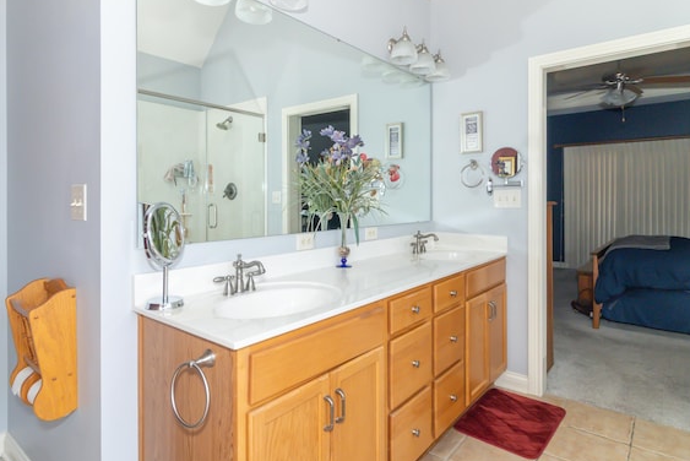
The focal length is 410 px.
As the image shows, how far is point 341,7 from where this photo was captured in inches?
86.8

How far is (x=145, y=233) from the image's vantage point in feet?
4.29

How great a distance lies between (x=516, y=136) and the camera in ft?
8.35

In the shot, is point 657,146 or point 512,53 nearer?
point 512,53

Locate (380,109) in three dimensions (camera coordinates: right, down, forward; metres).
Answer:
(0.22, -0.75, 2.56)

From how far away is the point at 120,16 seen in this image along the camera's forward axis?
1.32m

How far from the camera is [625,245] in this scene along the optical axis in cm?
397

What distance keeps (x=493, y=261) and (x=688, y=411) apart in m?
1.34

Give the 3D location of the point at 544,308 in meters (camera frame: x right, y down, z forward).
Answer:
(1.25, 0.49, 2.60)

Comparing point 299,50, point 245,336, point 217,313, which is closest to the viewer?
point 245,336

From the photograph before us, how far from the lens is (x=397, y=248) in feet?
8.40

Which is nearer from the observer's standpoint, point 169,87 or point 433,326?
point 169,87

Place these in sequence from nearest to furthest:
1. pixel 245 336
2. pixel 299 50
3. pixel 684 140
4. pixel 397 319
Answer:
pixel 245 336, pixel 397 319, pixel 299 50, pixel 684 140

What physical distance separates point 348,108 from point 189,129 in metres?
1.05

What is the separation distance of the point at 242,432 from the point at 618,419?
2.19 meters

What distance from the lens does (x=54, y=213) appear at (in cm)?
152

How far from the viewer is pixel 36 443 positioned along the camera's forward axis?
169cm

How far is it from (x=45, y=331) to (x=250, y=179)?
92cm

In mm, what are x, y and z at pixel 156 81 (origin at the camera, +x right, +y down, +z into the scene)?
(-671, -529, 1452)

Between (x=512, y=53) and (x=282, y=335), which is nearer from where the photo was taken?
(x=282, y=335)

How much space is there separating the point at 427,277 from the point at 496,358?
1061 mm

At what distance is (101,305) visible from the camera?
128 centimetres

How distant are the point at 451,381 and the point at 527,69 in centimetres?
187
